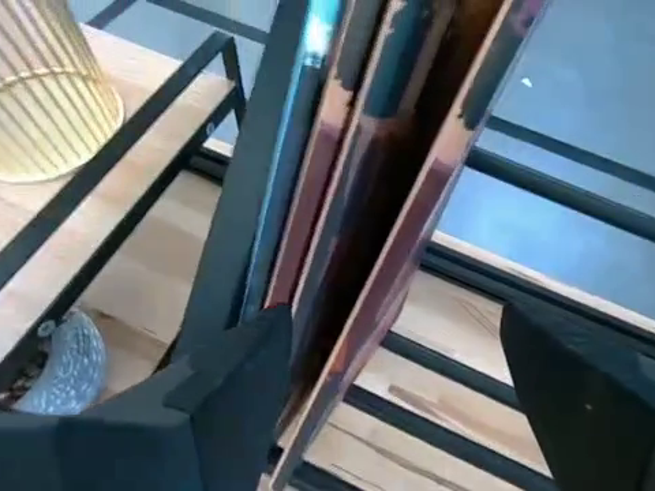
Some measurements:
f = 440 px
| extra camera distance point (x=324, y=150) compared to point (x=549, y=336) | 3.3 centimetres |
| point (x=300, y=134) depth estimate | 11.5 centimetres |
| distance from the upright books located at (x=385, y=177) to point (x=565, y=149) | 159.7 centimetres |
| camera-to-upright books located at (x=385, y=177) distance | 13.2 centimetres |
